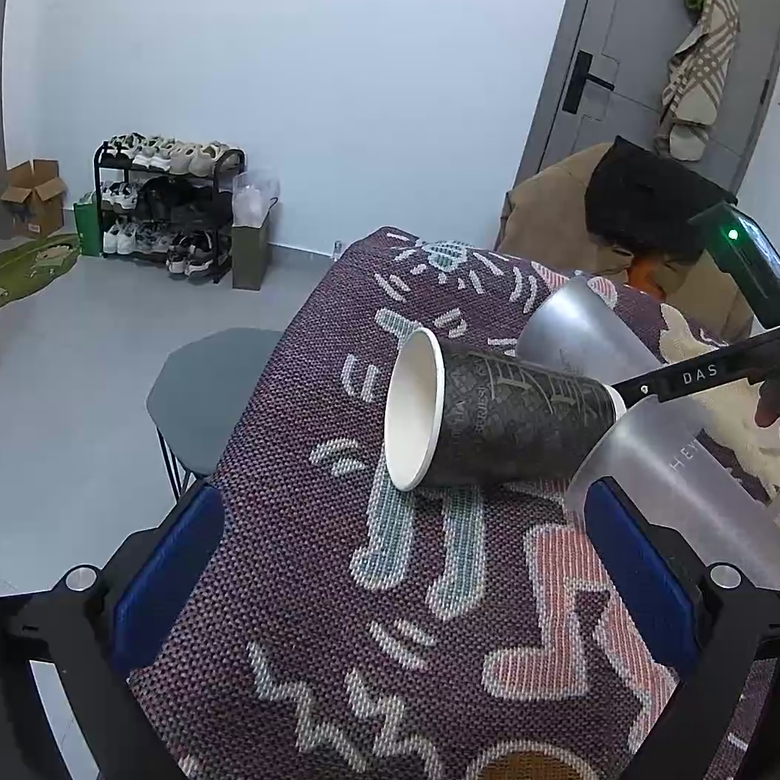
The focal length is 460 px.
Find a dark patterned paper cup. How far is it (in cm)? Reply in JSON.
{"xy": [466, 414], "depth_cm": 21.1}
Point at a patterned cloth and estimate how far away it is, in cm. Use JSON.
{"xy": [379, 661], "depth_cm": 17.2}
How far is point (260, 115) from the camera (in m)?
1.49
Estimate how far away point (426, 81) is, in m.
1.37
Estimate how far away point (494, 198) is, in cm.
160.0
